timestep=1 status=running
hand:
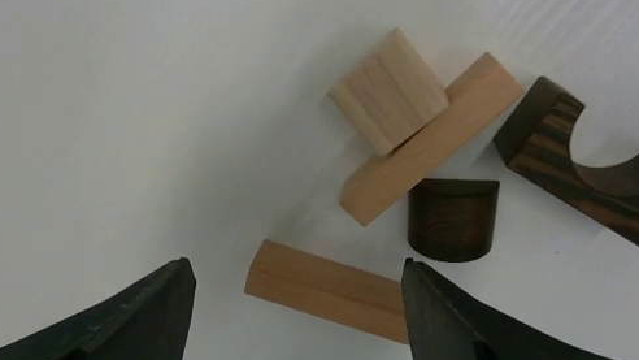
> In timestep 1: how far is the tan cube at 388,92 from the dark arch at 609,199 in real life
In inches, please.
3.2 inches.
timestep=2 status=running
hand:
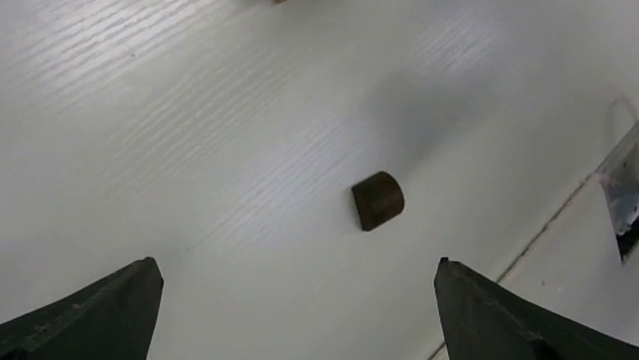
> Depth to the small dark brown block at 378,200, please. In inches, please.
13.7 inches.
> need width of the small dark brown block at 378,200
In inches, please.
1.4 inches.
